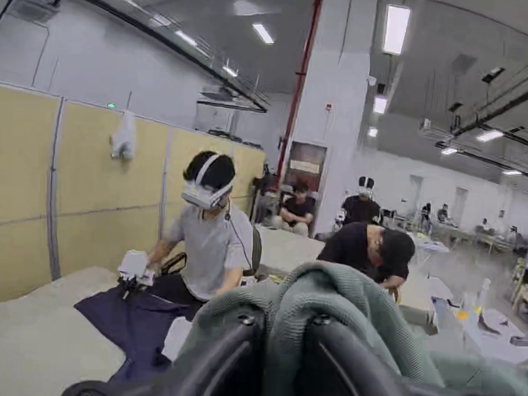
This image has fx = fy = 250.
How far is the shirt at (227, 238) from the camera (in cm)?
137.3
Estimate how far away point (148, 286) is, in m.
1.149
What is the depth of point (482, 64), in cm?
463.3
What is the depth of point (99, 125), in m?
1.280
